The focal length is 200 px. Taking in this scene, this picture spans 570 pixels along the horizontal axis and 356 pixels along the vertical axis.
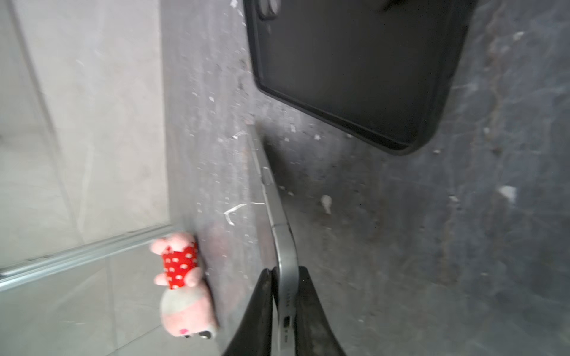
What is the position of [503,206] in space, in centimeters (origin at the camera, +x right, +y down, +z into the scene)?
(8.9, 1.4, 8.1)

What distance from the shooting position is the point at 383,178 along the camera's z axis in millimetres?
115

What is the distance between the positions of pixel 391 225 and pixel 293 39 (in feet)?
0.455

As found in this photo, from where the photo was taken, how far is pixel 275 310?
0.257 feet

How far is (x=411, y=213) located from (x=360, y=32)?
0.098m

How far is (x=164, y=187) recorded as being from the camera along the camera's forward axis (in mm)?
645

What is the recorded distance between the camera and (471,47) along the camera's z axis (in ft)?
0.266

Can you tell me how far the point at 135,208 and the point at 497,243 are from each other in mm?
783

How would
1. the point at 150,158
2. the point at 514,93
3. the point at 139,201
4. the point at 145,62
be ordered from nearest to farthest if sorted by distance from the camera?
the point at 514,93 → the point at 145,62 → the point at 150,158 → the point at 139,201

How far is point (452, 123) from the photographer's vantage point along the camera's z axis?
8.9 centimetres

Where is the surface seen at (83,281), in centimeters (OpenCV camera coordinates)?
(-55.6, 28.8, 55.1)

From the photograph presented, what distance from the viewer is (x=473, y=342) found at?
0.094 meters

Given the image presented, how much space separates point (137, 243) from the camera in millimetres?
653

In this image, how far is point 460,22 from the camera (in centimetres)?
8.1

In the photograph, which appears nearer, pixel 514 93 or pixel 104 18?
pixel 514 93

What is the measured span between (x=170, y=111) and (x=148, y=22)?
178mm

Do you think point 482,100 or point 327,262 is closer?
point 482,100

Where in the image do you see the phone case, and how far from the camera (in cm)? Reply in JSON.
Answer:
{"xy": [354, 68], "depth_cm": 11.8}
